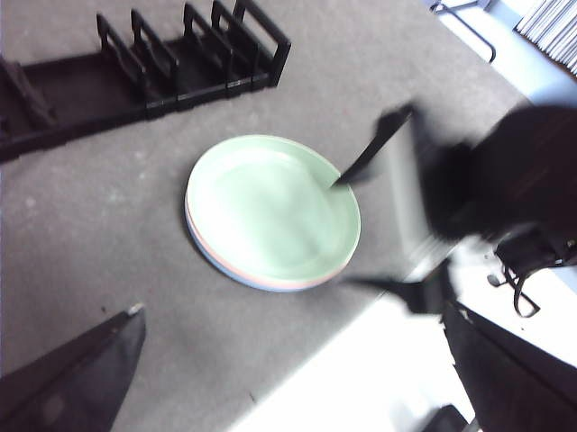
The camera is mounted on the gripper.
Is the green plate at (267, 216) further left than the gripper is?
Yes

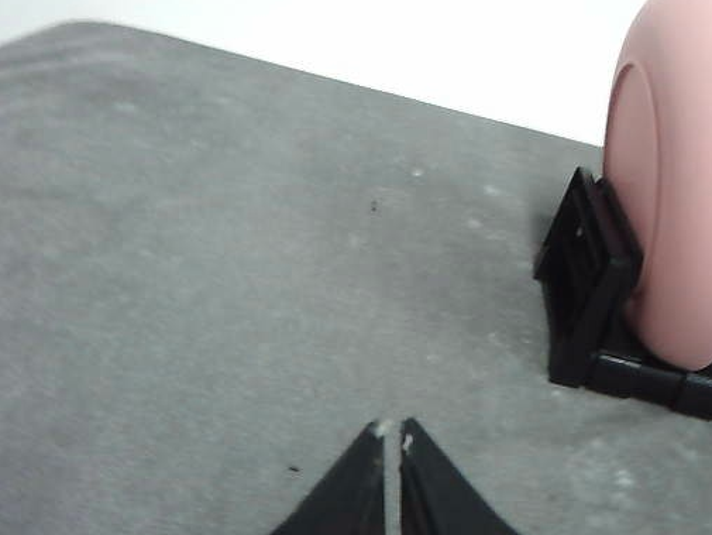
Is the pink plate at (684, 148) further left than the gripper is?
No

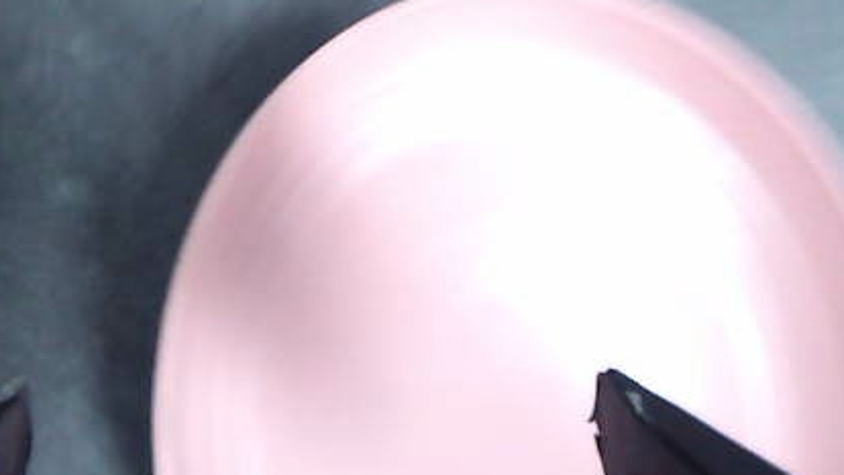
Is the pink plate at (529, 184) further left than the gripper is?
No

